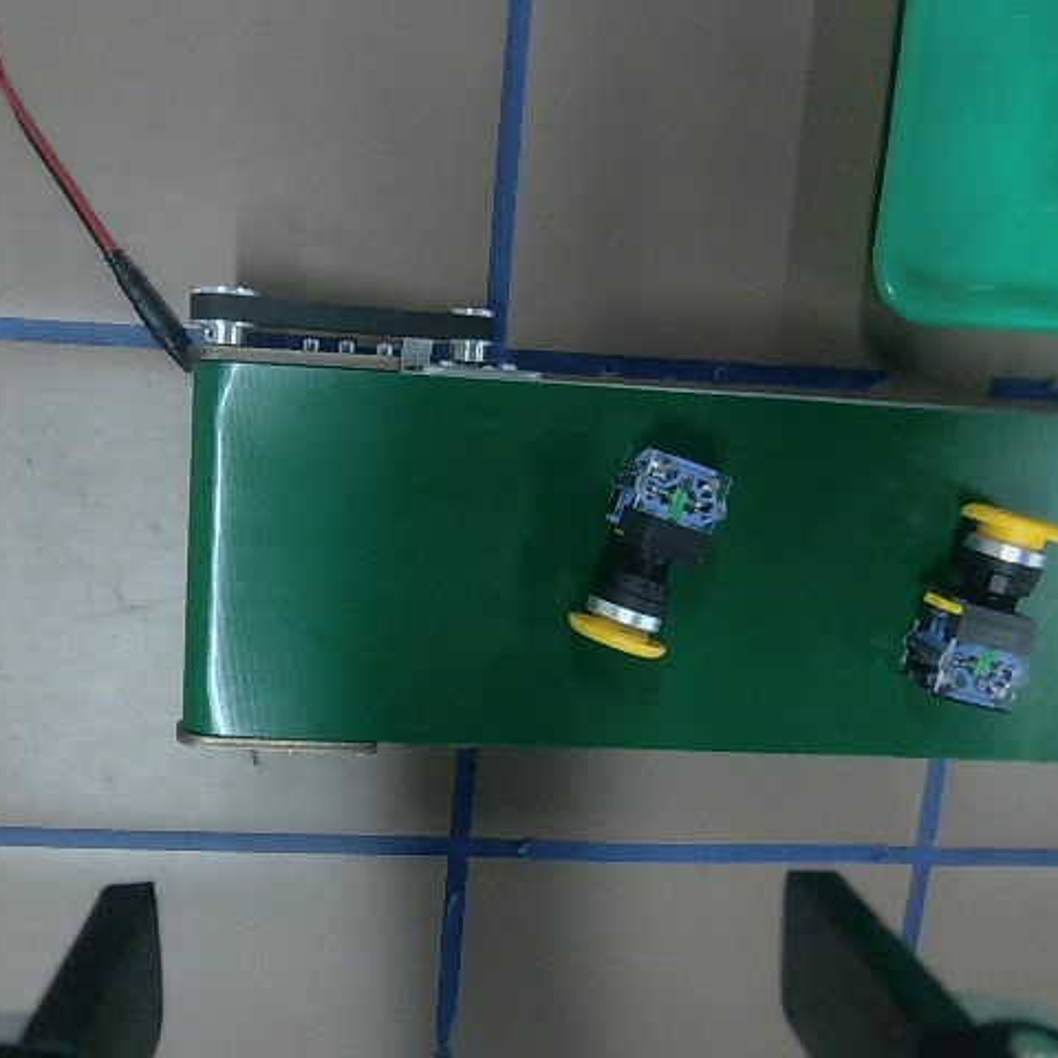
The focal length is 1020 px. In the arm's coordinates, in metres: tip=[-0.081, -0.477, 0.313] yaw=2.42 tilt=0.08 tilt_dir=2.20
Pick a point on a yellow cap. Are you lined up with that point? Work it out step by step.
Yellow cap: at (594, 627)
Going straight down, the gripper lands at: (371, 598)
Offset right in the image ≈ 0.086 m
Offset up in the image ≈ -0.011 m
Image right, in the arm's axes = (cos(yaw), sin(yaw)) = (cos(2.42), sin(2.42)) = (-0.751, 0.661)
Image up, in the arm's axes = (-sin(yaw), cos(yaw)) = (-0.661, -0.751)
Move = offset right × image right + offset up × image up = 0.086 × (-0.751, 0.661) + (-0.011) × (-0.661, -0.751) = (-0.057, 0.065) m
Target = tip + move = (-0.081, -0.477) + (-0.057, 0.065) = (-0.138, -0.412) m
Distance to move = √((-0.057)² + 0.065²) = 0.086 m
Lined up (within 0.02 m)? 0.086 ≥ 0.02, so no
